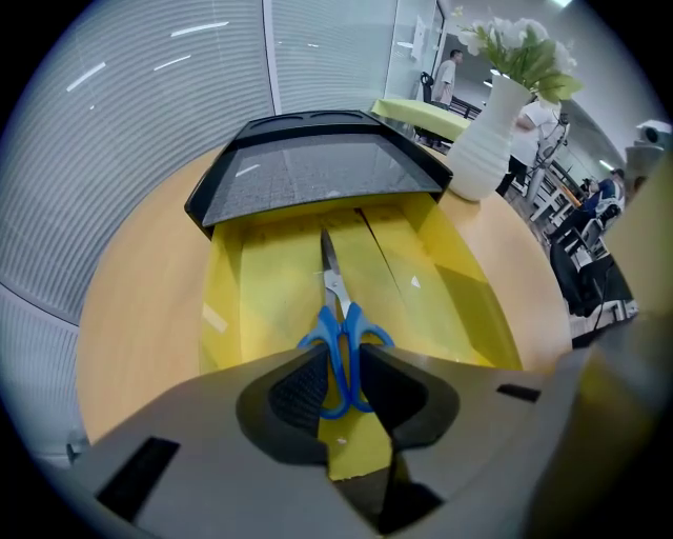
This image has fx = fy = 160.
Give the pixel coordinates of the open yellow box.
(263, 305)
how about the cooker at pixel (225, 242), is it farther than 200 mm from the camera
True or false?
I can't spot any cooker.
